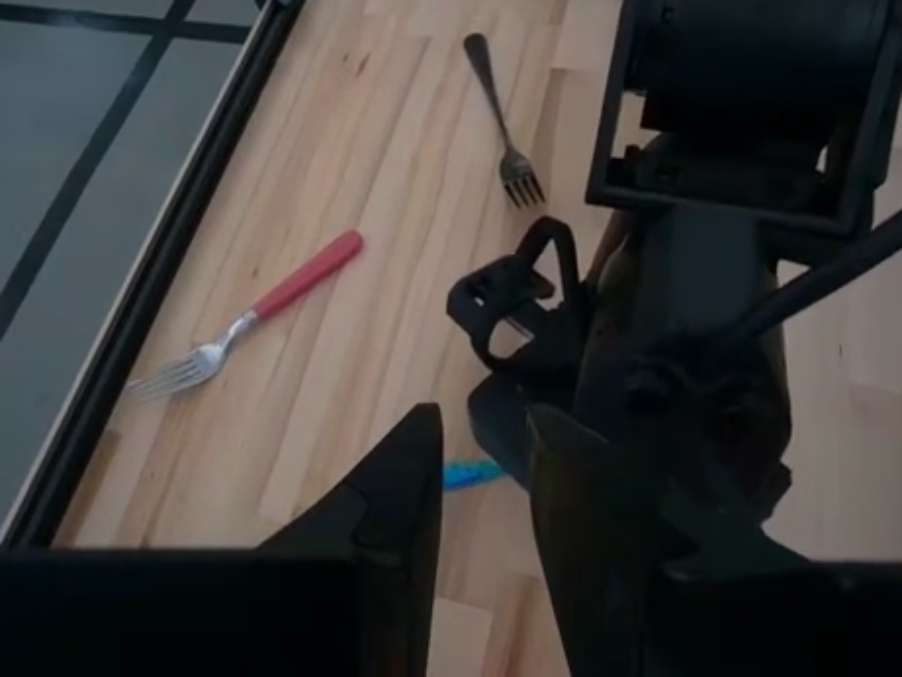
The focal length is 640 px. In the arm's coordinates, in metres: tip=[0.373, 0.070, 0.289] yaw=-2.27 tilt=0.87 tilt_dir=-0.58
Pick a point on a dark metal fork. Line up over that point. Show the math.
Dark metal fork: pixel (521, 184)
Going straight down, the gripper lands at: (531, 610)
Gap right in the image ~ 0.013 m
Gap up in the image ~ 0.294 m
Image right, in the arm's axes = (cos(yaw), sin(yaw)) = (cos(-2.27), sin(-2.27)) = (-0.644, -0.765)
Image up, in the arm's axes = (-sin(yaw), cos(yaw)) = (0.765, -0.644)
Move = gap right * image right + gap up * image up = 0.013 * (-0.644, -0.765) + 0.294 * (0.765, -0.644) = (0.217, -0.199) m
Goal = tip + move = (0.373, 0.070) + (0.217, -0.199) = (0.590, -0.129) m
Distance to move = sqrt(0.217**2 + (-0.199)**2) = 0.294 m
Lined up to begin with (within 0.02 m)? 0.294 >= 0.02, so no
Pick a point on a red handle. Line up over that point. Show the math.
Red handle: pixel (339, 253)
Going straight down, the gripper lands at: (531, 610)
Gap right in the image ~ -0.125 m
Gap up in the image ~ 0.245 m
Image right, in the arm's axes = (cos(yaw), sin(yaw)) = (cos(-2.27), sin(-2.27)) = (-0.644, -0.765)
Image up, in the arm's axes = (-sin(yaw), cos(yaw)) = (0.765, -0.644)
Move = gap right * image right + gap up * image up = -0.125 * (-0.644, -0.765) + 0.245 * (0.765, -0.644) = (0.268, -0.062) m
Goal = tip + move = (0.373, 0.070) + (0.268, -0.062) = (0.641, 0.008) m
Distance to move = sqrt(0.268**2 + (-0.062)**2) = 0.275 m
Lined up to begin with (within 0.02 m)? 0.275 >= 0.02, so no
